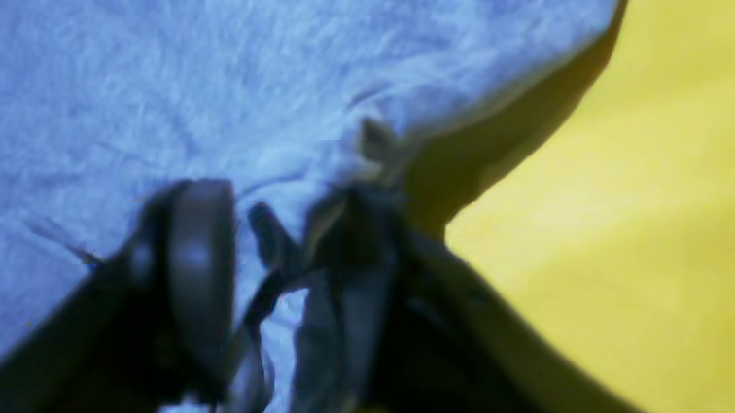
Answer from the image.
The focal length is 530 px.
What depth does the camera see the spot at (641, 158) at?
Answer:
The estimated depth of the spot at (641, 158) from the camera is 6.8 in.
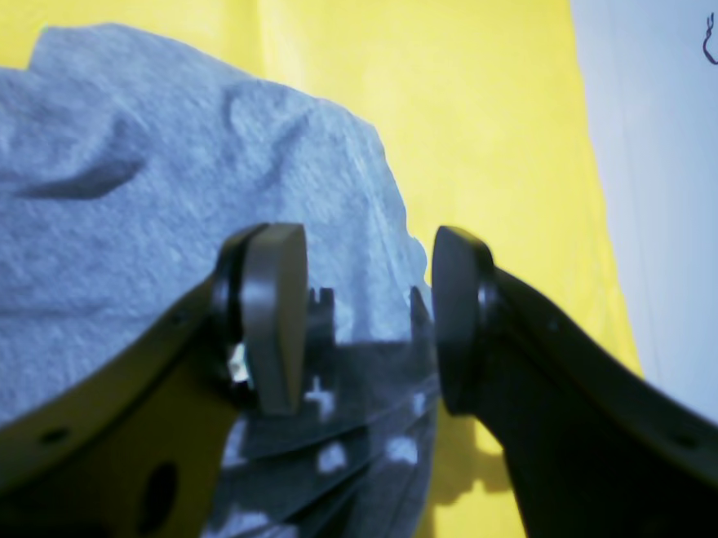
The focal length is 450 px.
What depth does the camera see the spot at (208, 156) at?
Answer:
The estimated depth of the spot at (208, 156) from the camera is 7.6 in.
